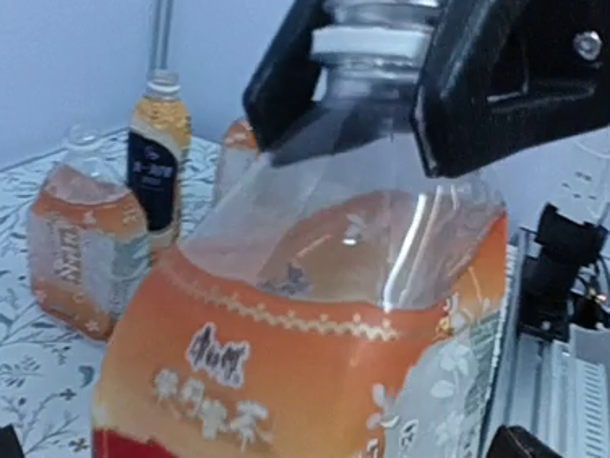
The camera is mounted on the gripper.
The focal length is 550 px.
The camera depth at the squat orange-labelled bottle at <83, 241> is 42 centimetres.
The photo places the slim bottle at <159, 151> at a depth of 53 centimetres.
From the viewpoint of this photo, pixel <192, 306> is 9 centimetres away.
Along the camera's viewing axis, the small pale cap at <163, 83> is 52 centimetres out.
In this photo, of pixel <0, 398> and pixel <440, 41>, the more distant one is pixel <0, 398>.
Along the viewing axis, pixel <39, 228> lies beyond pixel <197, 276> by 34 centimetres.
